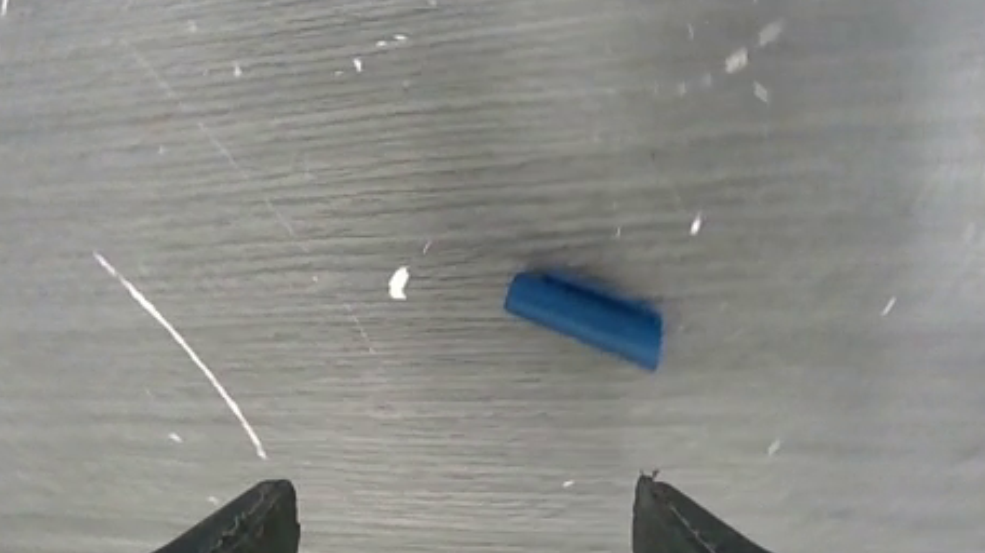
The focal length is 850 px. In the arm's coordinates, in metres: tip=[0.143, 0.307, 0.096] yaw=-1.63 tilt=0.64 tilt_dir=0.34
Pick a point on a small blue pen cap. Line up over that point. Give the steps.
Small blue pen cap: pixel (560, 301)
Going straight down, the gripper lands at: (551, 375)
Offset right in the picture ≈ 0.004 m
Offset up in the picture ≈ 0.021 m
Picture right, in the arm's axes = (cos(yaw), sin(yaw)) = (cos(-1.63), sin(-1.63)) = (-0.059, -0.998)
Picture up, in the arm's axes = (-sin(yaw), cos(yaw)) = (0.998, -0.059)
Move = offset right × picture right + offset up × picture up = 0.004 × (-0.059, -0.998) + 0.021 × (0.998, -0.059) = (0.021, -0.005) m
New position = tip + move = (0.143, 0.307) + (0.021, -0.005) = (0.164, 0.302) m
Distance to move = √(0.021² + (-0.005)²) = 0.022 m
Lined up before moving (within 0.02 m)? 0.022 ≥ 0.02, so no
